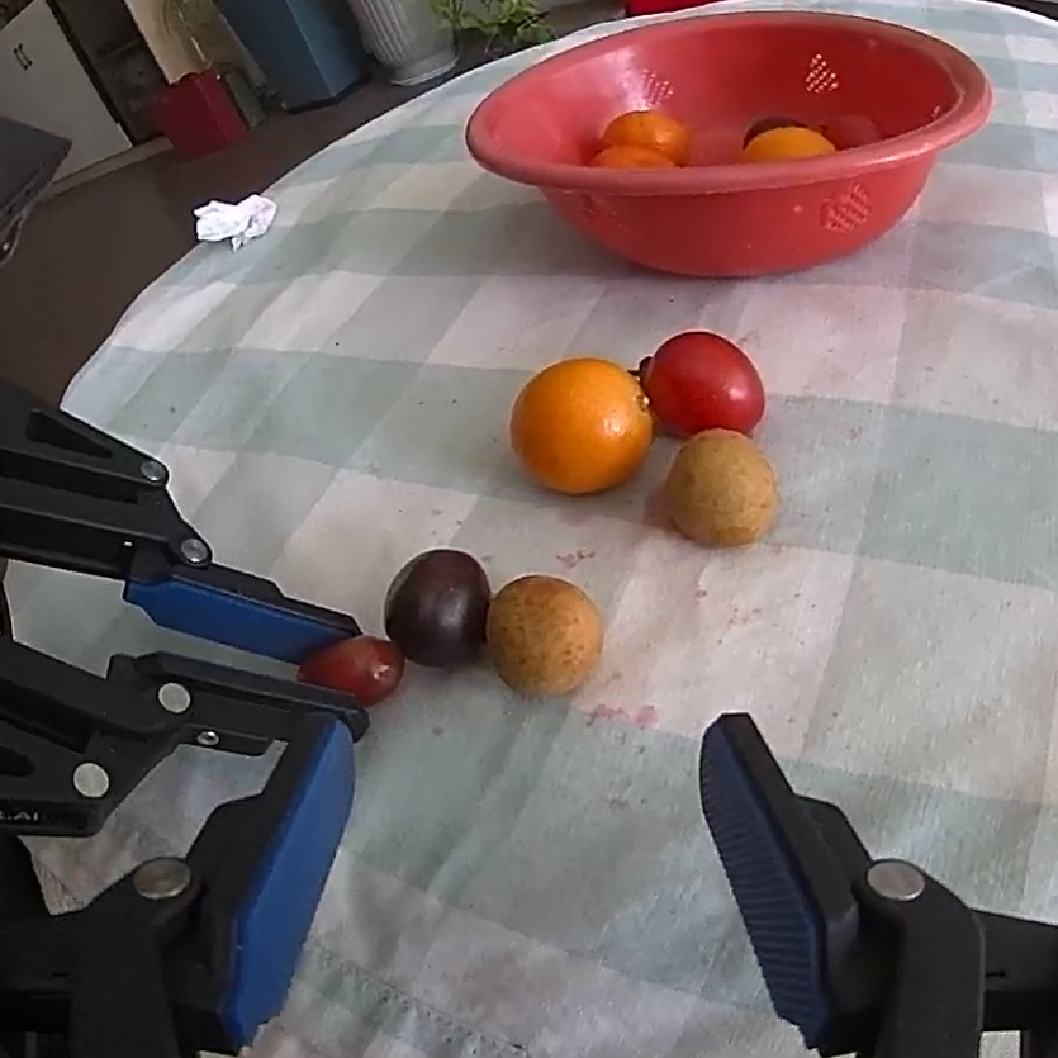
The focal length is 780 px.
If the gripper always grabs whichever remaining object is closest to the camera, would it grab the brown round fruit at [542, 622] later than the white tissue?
No.
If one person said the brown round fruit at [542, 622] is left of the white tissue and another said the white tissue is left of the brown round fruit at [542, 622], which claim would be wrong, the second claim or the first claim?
The first claim.
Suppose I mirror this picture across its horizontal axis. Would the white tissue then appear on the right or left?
Left.
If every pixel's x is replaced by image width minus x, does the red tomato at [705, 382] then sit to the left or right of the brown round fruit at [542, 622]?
Left.
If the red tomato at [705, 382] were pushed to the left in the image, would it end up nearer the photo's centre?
Yes.
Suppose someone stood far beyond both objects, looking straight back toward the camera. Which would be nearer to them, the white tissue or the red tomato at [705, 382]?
The white tissue.
